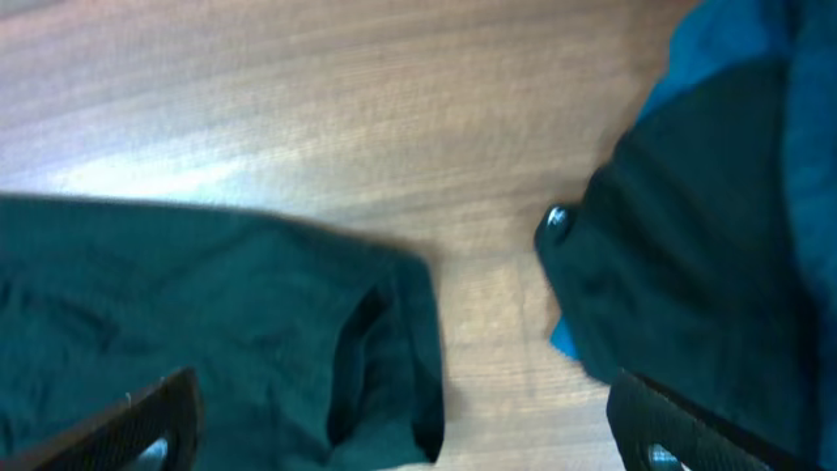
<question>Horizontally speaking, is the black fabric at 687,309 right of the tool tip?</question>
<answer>Yes.</answer>
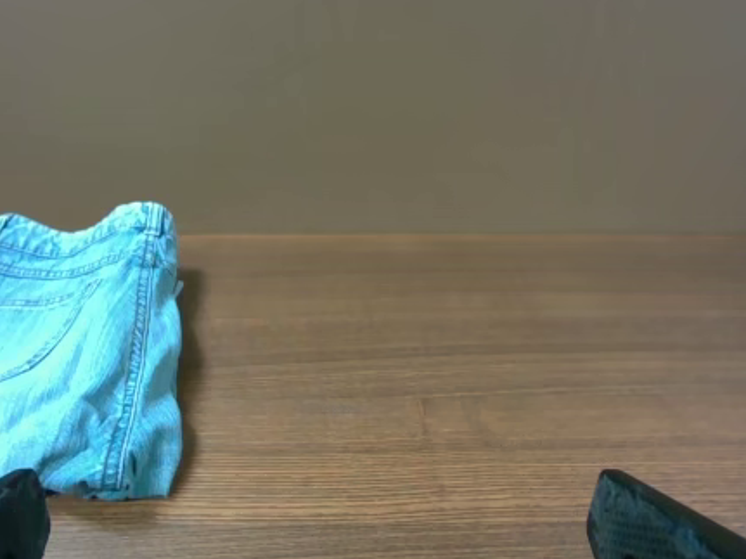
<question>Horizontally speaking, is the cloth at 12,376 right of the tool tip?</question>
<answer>No.</answer>
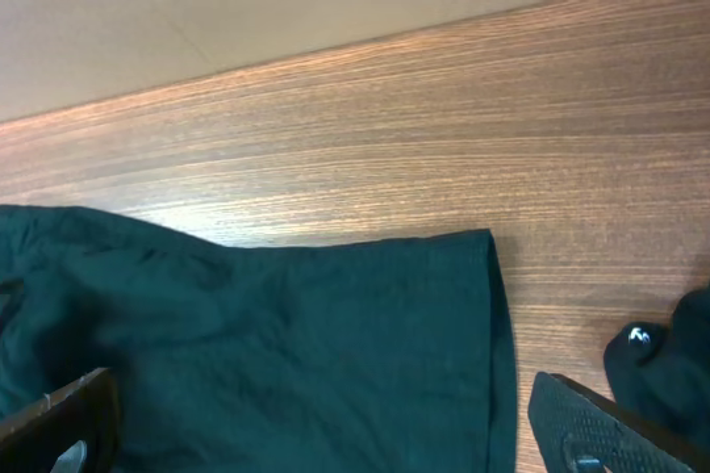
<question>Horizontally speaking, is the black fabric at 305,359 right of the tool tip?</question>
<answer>No.</answer>
